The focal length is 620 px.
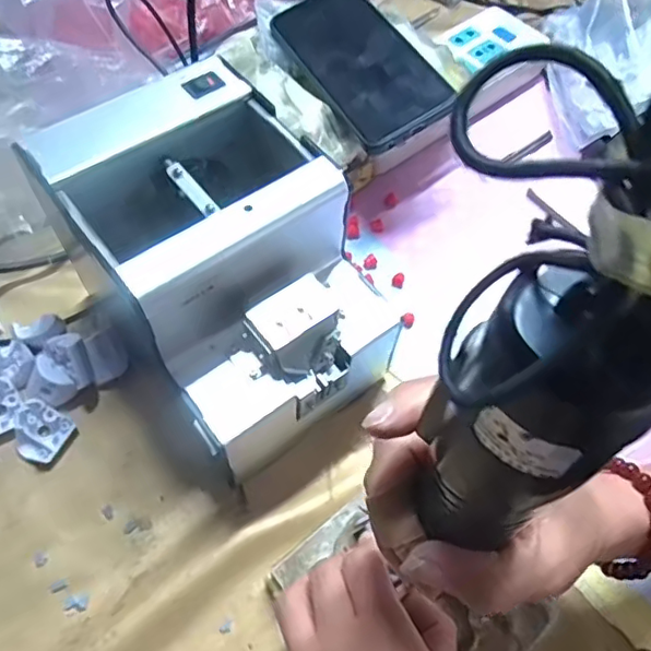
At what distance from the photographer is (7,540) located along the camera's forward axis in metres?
0.359

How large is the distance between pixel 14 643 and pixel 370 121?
0.389 meters

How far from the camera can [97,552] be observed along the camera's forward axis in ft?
1.167

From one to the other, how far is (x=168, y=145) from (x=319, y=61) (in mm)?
194

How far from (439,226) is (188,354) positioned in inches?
9.61

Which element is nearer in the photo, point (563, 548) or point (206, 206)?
point (563, 548)

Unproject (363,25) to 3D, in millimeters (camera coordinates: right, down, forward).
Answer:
(30, -242, 489)

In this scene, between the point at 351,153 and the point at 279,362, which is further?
the point at 351,153

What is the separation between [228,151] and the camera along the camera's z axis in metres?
0.360

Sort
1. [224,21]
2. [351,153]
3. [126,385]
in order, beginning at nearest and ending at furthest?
[126,385] → [351,153] → [224,21]

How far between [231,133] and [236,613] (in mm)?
270

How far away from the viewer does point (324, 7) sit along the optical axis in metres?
0.509

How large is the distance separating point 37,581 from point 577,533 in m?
0.288

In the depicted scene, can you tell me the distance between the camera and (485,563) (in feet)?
0.650

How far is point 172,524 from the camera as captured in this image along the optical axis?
1.197ft

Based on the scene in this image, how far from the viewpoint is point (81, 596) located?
13.50 inches

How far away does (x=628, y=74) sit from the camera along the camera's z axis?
0.582 m

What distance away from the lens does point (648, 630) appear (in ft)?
1.118

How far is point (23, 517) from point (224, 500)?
0.116 metres

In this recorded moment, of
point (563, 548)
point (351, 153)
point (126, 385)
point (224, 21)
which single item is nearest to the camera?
point (563, 548)

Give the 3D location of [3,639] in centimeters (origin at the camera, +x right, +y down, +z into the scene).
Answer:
(-16.9, 16.5, 33.2)

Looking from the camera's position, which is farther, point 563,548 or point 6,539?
point 6,539

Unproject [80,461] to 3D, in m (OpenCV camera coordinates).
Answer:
(-0.151, 0.083, 0.384)
